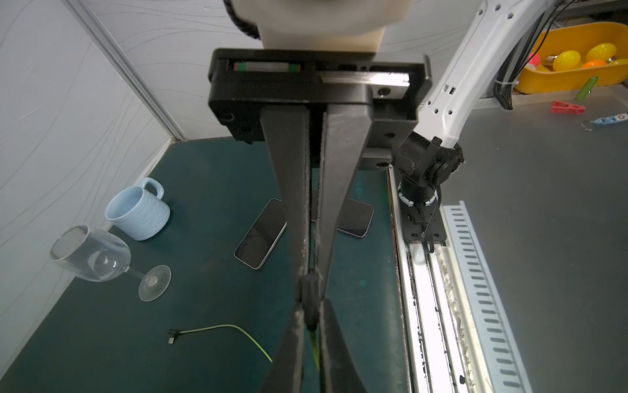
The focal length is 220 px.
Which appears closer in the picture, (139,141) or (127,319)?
(127,319)

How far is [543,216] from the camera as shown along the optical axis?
14.80 inches

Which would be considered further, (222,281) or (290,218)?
(222,281)

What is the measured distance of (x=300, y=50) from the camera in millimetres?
100

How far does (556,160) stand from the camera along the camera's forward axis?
432 millimetres

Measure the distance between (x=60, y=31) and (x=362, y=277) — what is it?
0.876m

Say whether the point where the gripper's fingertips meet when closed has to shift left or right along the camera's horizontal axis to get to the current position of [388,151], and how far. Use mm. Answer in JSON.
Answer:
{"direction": "right", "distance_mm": 48}

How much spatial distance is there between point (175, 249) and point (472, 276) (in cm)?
58.1

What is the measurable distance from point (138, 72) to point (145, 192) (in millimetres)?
410

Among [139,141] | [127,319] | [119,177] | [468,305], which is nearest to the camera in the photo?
[468,305]

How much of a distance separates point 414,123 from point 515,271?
377mm

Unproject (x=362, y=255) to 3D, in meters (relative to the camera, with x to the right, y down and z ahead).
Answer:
(0.096, 0.113, 0.404)

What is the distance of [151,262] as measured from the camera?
0.493m

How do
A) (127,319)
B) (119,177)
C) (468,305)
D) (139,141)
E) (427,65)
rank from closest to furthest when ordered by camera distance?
(427,65) < (468,305) < (127,319) < (119,177) < (139,141)

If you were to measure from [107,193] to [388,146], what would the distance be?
2.564 feet

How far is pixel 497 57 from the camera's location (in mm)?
287

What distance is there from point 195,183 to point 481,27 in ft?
2.192

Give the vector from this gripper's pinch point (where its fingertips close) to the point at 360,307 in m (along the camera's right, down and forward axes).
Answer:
(0.081, 0.127, 0.259)

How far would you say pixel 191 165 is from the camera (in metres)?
0.675

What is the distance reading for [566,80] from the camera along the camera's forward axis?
0.505 meters

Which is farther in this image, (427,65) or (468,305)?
(468,305)

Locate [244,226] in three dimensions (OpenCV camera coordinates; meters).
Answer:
(-0.148, 0.078, 0.498)

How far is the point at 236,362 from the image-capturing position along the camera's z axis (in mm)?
346

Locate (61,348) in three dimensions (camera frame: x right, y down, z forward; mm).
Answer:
(-473, 283, 417)

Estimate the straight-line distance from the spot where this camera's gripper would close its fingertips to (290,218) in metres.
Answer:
0.040

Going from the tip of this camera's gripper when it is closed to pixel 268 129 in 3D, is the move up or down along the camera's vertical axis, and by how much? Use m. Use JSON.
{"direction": "up", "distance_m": 0.077}

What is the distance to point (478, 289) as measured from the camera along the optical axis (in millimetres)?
335
